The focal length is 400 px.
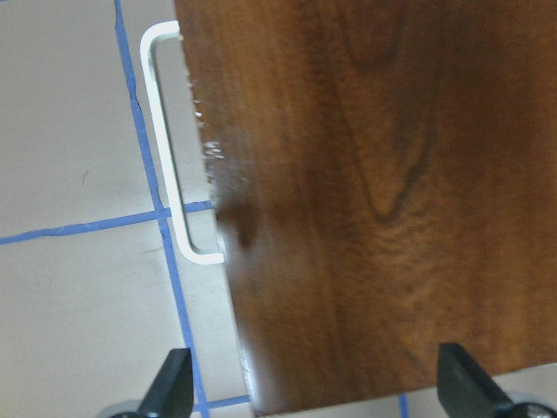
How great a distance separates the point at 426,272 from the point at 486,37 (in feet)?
0.465

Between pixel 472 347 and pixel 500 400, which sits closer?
pixel 500 400

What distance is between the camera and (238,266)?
9.47 inches

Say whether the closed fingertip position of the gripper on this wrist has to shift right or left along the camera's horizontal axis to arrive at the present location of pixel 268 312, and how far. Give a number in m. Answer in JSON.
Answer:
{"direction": "left", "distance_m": 0.020}

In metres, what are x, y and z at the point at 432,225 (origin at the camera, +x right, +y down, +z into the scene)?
(0.092, 0.009, 0.246)

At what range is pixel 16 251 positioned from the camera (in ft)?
1.445

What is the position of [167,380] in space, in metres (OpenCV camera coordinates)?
(-0.034, 0.052, 0.122)

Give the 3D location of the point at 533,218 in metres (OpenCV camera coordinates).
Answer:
(0.157, 0.005, 0.250)

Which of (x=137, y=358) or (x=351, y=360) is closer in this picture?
(x=351, y=360)

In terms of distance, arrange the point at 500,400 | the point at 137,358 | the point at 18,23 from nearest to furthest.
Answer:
the point at 500,400 < the point at 18,23 < the point at 137,358

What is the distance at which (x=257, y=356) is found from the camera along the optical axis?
0.823 ft

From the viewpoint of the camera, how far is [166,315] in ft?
1.522

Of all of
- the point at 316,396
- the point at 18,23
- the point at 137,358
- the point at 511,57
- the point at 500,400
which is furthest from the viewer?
the point at 137,358

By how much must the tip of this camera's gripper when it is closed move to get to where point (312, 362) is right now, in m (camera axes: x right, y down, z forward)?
(0.007, 0.038, 0.094)

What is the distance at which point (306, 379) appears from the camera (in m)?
0.256

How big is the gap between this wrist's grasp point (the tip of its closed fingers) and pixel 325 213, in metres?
0.098

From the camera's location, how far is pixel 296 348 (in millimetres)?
252

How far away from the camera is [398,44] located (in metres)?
0.227

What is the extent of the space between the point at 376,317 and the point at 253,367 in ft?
0.272

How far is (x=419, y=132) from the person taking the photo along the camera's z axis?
236 millimetres

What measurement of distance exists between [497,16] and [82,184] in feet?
1.323

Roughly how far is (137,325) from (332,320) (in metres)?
0.296

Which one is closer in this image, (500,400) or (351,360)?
(500,400)

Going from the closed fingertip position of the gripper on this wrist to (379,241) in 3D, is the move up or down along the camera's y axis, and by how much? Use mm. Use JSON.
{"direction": "up", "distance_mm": 39}

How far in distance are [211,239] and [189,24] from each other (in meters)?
0.272

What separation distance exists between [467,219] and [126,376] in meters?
0.416

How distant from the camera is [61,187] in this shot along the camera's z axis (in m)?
0.433
